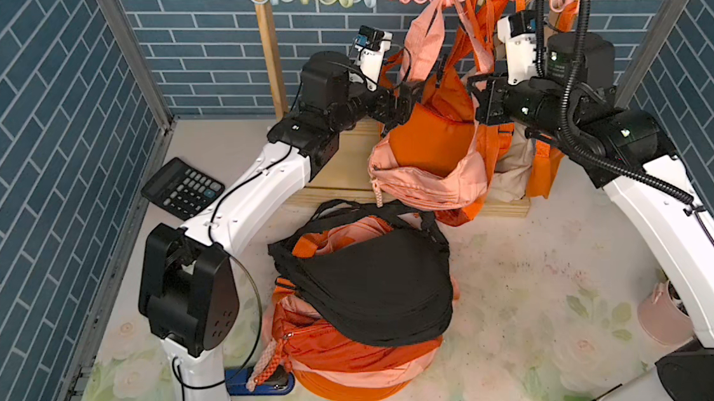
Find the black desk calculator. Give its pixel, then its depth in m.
(177, 188), 1.057 m
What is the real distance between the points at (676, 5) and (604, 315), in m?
0.66
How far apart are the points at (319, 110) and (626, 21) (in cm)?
80.7
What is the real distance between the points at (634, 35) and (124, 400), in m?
1.27
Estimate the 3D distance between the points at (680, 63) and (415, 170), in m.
0.65
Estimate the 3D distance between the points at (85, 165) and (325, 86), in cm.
59.6
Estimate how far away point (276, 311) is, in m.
0.75
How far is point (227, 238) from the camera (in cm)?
50.2
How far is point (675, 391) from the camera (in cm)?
48.1
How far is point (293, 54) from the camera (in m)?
1.11
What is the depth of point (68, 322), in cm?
88.4
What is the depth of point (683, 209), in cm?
45.2
